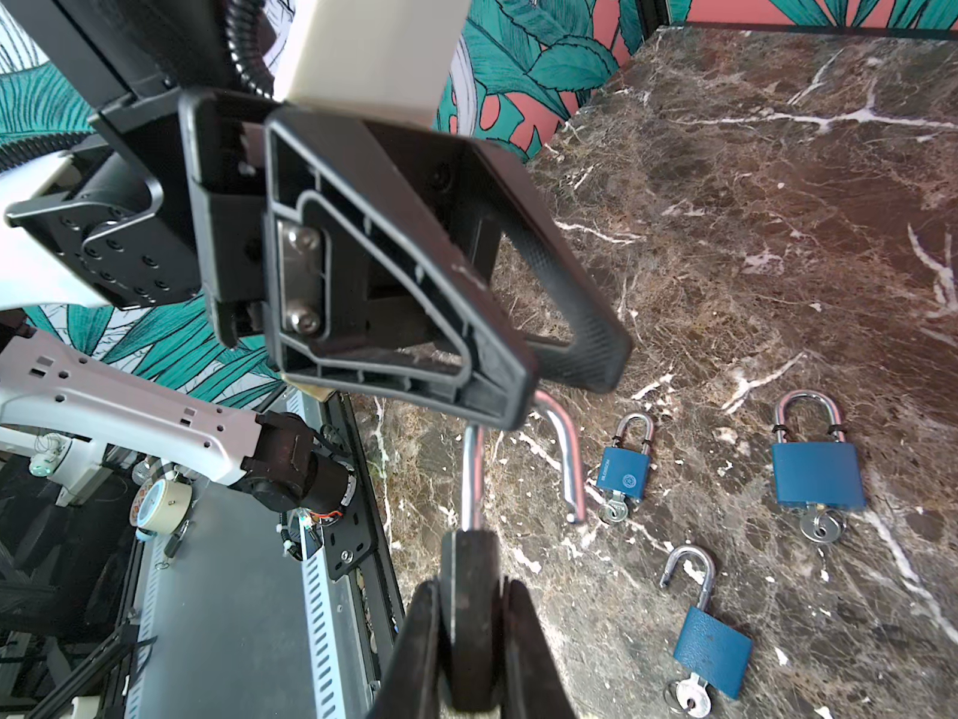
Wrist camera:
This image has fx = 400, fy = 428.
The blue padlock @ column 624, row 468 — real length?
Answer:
9.2 centimeters
